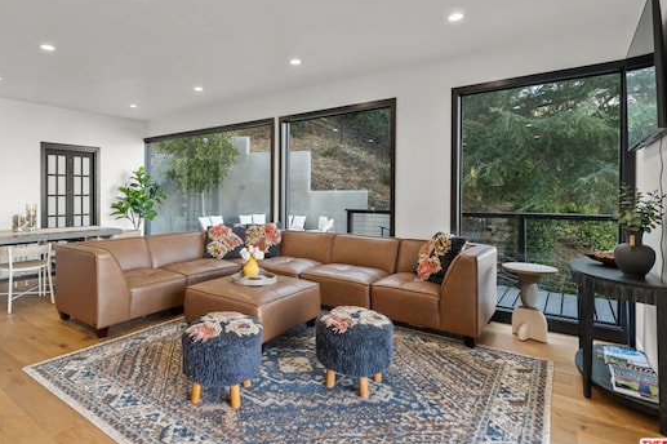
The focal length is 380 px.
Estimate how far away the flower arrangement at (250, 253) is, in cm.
315.7
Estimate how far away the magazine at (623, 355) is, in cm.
250.1
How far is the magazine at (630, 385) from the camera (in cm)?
218.4
